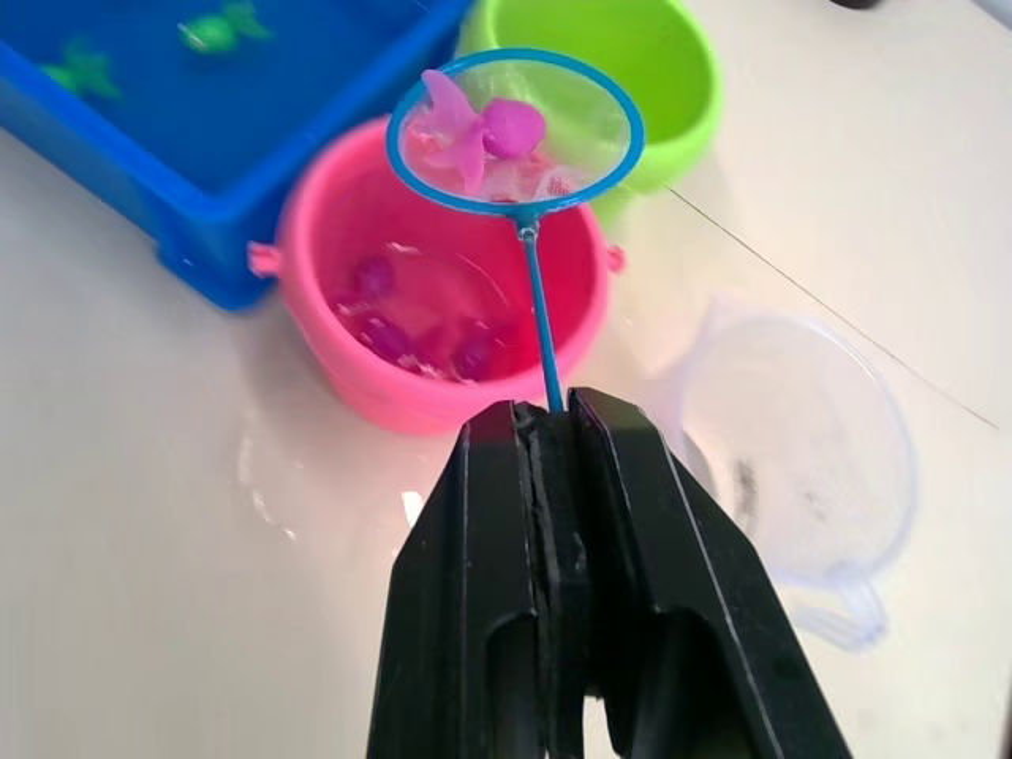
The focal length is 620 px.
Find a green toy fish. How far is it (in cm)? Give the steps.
Location: (83, 71)
Edges: (64, 57), (119, 96)
Size in the image = sqrt((119 - 64)^2 + (96 - 57)^2) = 67 px
Real size ≈ 3.2 cm
Depth = focal length * real size / size in the image = 620 * 3.2 / 67 = 29.6 cm
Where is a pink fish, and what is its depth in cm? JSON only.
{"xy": [508, 130], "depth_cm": 18.8}
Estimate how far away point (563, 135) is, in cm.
18.6
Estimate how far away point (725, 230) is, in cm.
39.8
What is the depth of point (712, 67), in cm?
30.7
